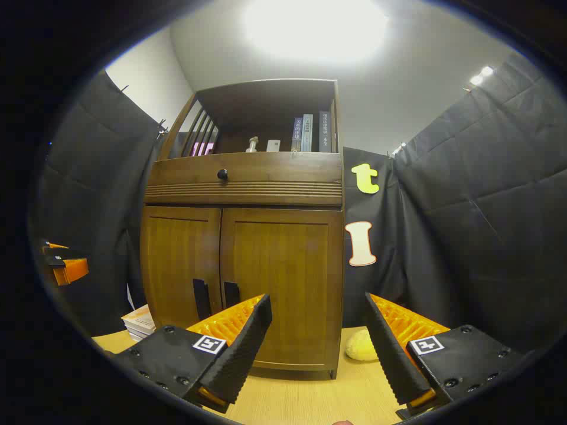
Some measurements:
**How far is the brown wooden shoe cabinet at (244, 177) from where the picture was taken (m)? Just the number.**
0.446

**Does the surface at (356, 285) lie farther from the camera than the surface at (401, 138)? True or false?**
false

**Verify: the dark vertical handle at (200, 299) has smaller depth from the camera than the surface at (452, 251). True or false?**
true

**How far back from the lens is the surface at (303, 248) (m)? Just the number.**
0.394

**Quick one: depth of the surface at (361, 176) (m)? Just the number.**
1.354

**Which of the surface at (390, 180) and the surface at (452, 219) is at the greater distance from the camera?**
surface at (390, 180)

